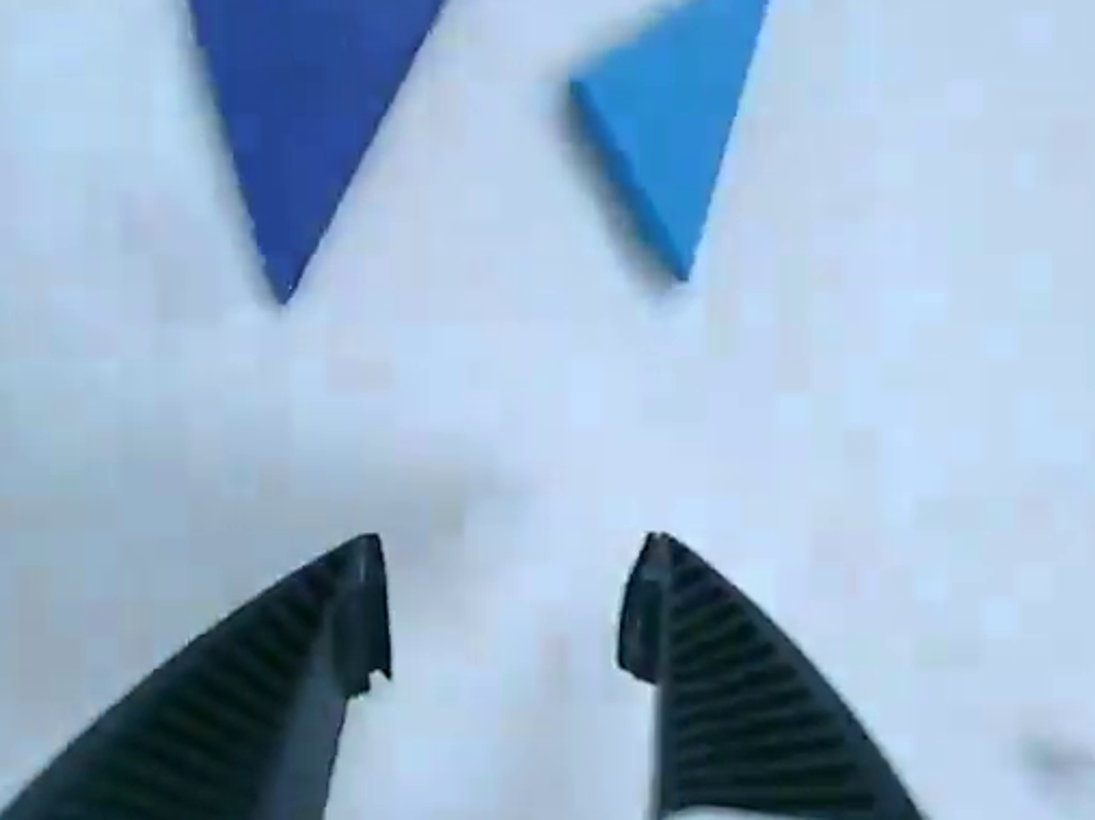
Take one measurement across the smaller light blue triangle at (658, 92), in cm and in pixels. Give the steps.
Real size ≈ 2.4 cm
Opposite edges: (577, 69), (735, 115)
Apparent size = √((735 − 577)² + (115 − 69)²) = 165 px
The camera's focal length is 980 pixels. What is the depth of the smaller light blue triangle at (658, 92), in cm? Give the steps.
Depth = focal length × real size ÷ apparent size = 980 × 2.4 ÷ 165 = 14.3 cm
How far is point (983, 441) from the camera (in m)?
0.155
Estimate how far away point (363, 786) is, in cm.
17.1
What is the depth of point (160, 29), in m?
0.153
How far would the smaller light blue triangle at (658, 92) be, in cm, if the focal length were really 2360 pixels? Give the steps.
Depth = focal length × real size ÷ apparent size = 2360 × 2.4 ÷ 165 = 34.3 cm
